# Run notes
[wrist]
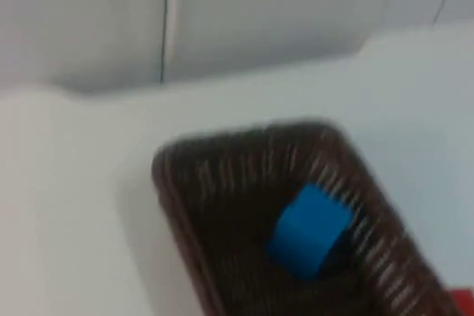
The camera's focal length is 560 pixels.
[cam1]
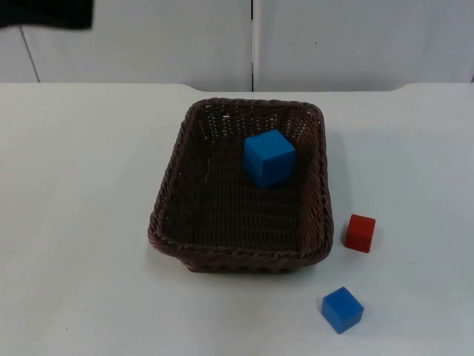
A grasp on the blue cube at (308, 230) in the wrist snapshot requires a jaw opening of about 5.0 cm.
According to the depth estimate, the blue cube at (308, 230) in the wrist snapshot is 45.7 cm from the camera.
